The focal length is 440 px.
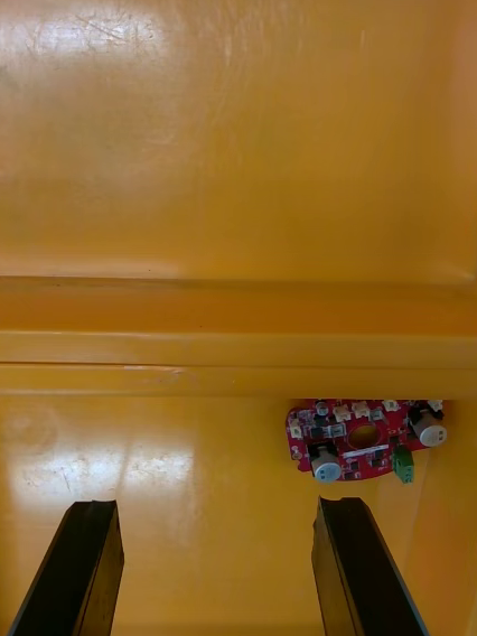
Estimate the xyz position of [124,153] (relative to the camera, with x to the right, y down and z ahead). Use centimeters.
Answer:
(-5.7, -8.2, 21.6)

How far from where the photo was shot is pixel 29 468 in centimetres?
27.7

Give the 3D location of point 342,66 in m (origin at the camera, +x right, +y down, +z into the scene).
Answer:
(0.049, -0.120, 0.207)

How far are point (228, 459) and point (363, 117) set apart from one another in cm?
21.1

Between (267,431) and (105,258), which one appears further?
(267,431)

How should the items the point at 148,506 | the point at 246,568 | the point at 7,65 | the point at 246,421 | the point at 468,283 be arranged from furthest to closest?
the point at 246,568
the point at 148,506
the point at 246,421
the point at 468,283
the point at 7,65

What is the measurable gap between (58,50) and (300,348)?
0.177m

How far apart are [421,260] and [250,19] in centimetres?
14.8

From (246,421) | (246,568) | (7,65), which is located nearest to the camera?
(7,65)

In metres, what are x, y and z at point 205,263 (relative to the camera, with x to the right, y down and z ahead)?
(-0.018, -0.029, 0.237)

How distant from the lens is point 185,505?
292 mm

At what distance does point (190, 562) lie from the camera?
311 mm

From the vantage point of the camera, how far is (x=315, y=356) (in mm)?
188

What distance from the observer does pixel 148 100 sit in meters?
0.208

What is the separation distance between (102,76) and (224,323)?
0.131 metres

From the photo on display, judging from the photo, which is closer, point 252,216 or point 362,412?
point 252,216

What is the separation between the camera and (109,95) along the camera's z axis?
0.206 m

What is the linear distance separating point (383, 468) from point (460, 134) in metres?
0.198

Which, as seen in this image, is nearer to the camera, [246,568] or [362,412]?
[362,412]

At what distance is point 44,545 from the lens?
0.985ft

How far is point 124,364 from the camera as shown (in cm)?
18.7

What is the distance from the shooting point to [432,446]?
0.280m

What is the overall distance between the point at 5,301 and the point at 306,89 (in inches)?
7.05
